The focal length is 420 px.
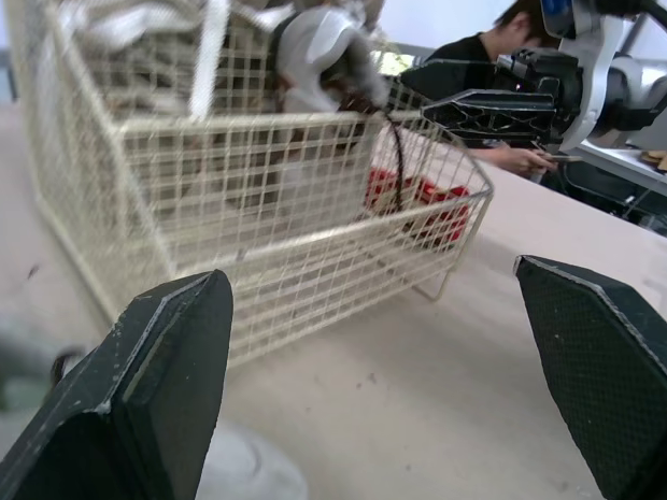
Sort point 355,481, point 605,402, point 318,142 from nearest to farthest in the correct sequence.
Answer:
1. point 605,402
2. point 355,481
3. point 318,142

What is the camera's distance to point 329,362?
269 millimetres

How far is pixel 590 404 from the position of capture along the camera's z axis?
0.07 meters

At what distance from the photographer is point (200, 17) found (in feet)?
0.80

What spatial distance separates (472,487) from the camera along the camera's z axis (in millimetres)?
214

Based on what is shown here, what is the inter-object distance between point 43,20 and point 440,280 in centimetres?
32.4

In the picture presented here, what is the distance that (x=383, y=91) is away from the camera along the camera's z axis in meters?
0.28

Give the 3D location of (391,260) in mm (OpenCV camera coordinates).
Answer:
(51, 10, 381)

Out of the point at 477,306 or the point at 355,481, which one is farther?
the point at 477,306

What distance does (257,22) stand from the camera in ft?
0.88

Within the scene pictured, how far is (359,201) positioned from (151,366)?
1.005 ft

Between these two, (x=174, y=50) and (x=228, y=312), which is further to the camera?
(x=174, y=50)

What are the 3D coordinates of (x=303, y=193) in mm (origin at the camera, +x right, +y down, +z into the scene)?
(-23, -45, 334)

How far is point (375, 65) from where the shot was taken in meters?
0.27

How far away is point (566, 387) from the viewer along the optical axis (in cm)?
8.0

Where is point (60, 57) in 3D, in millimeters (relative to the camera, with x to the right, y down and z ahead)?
(-134, -95, 208)

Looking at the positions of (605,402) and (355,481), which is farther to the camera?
(355,481)

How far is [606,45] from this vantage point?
9.94 inches

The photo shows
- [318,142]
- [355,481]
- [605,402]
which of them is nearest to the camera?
[605,402]

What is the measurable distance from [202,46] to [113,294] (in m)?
0.15

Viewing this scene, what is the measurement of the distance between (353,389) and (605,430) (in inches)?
7.69

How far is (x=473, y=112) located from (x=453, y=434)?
19.1cm

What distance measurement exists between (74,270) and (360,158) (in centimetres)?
21.3
